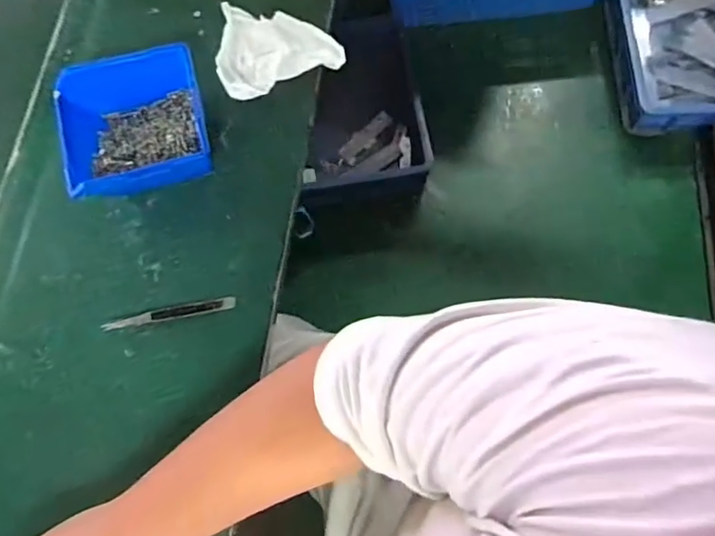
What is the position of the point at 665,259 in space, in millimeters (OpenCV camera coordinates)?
(711, -19, 1241)

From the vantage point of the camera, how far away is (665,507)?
6.83 inches

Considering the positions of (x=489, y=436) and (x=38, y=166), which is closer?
(x=489, y=436)

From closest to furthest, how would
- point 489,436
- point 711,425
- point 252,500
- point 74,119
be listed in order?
point 711,425 → point 489,436 → point 252,500 → point 74,119

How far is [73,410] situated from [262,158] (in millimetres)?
287

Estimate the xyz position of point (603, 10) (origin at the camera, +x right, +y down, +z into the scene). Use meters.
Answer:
(0.635, -0.665, 1.381)

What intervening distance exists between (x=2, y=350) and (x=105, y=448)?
0.131m

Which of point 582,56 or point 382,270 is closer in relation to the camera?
point 382,270

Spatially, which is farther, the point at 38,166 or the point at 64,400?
the point at 38,166

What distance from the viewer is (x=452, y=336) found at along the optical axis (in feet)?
1.046

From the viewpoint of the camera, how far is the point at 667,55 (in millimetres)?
1306

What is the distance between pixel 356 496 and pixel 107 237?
349mm

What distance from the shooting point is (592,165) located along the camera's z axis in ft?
4.332

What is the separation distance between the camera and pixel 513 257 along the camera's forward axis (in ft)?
4.384

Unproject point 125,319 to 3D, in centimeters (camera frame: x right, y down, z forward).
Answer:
(-20.8, 4.6, 50.7)

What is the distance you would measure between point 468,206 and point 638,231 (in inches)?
15.85

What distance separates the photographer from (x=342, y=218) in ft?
4.547

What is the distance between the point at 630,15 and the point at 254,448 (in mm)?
1367

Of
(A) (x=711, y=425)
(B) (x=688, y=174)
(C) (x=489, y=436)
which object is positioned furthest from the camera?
(B) (x=688, y=174)

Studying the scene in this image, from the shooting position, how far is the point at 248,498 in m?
0.473

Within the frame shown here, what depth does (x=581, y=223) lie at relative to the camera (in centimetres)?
131.7

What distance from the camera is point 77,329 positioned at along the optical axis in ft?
1.685

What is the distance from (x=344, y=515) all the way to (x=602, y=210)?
1.037 m
